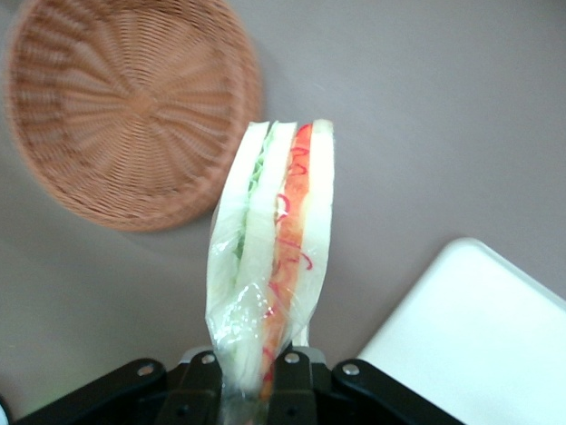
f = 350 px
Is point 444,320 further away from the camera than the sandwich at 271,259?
yes

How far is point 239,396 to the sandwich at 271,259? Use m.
about 0.048 meters

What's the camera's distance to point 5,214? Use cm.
about 47.5 centimeters

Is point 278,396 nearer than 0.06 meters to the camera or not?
no

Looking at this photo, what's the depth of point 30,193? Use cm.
about 46.8 centimeters

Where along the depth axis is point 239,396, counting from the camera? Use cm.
about 11.7 centimeters

